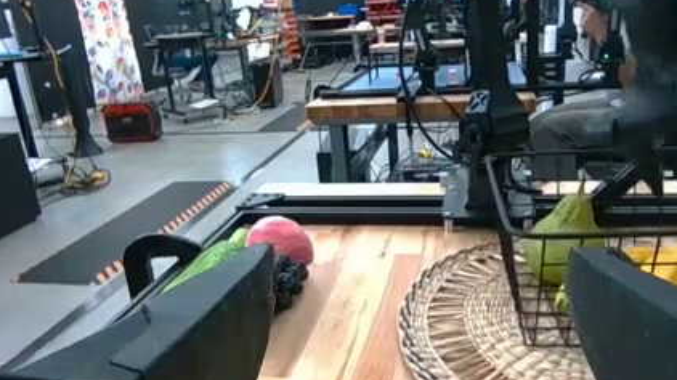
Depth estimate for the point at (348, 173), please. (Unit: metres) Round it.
1.93 m
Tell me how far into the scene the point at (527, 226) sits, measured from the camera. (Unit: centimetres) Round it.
66 cm
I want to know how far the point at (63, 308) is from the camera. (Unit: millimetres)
2320 mm
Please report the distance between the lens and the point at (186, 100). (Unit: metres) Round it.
5.83 m
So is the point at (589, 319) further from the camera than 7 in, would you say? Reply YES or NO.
NO
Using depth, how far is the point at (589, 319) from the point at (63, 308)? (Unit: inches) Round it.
102 in
